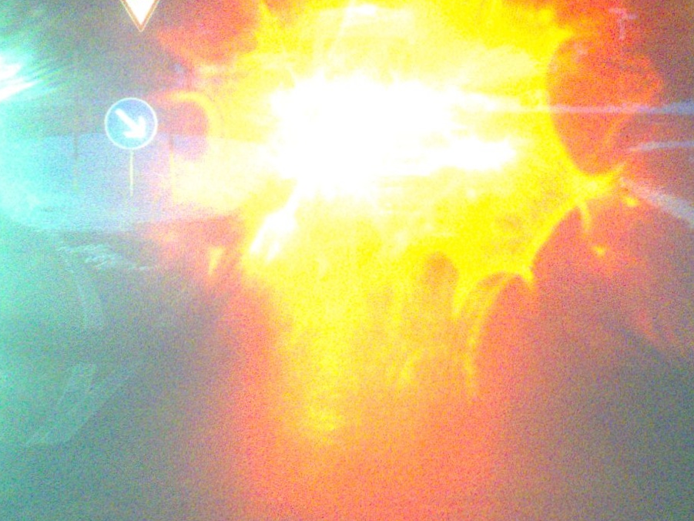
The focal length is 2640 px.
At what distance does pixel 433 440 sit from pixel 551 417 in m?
0.96

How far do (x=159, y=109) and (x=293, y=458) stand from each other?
65.3 ft

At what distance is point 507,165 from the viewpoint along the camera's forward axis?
77.2 ft

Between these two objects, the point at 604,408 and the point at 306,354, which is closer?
the point at 604,408

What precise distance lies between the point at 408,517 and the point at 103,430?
2913 mm

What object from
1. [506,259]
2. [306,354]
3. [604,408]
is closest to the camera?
[604,408]

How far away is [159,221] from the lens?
30.9 metres

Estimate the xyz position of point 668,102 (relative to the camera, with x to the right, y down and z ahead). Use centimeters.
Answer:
(536, -261, 4372)

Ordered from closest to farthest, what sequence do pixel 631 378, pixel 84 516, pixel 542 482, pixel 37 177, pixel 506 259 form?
pixel 84 516
pixel 542 482
pixel 631 378
pixel 506 259
pixel 37 177

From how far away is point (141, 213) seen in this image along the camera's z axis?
3089 cm

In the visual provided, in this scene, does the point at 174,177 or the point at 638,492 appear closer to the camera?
the point at 638,492

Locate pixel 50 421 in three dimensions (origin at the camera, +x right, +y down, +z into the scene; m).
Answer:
(-1.41, 0.76, 12.75)

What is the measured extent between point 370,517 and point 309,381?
456 centimetres

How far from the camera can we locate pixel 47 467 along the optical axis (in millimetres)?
11000

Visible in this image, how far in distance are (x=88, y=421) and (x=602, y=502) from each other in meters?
3.26

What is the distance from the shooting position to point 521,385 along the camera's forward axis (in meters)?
14.1

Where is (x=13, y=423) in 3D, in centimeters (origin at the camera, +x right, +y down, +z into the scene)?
(-158, 77, 1265)

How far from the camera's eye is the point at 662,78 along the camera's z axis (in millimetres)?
43625

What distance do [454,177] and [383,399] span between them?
10191 millimetres

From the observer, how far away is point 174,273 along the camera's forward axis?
30940mm

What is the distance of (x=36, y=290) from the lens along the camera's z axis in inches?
1213

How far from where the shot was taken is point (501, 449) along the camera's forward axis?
1163 cm

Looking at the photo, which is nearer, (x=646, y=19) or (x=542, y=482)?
(x=542, y=482)
